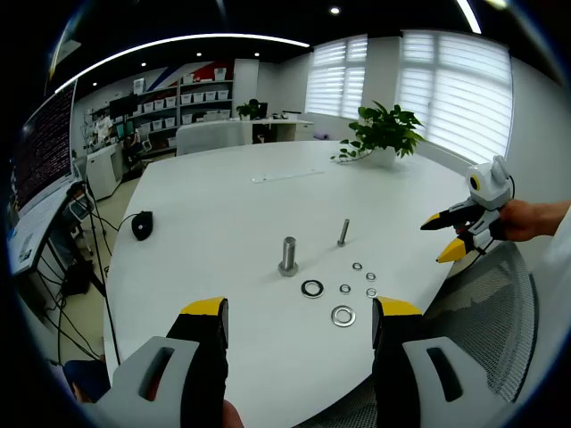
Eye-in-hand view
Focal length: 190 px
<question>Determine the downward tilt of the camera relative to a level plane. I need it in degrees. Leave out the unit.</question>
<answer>32</answer>
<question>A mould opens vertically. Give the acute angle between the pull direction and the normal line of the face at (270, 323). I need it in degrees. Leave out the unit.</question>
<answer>0</answer>
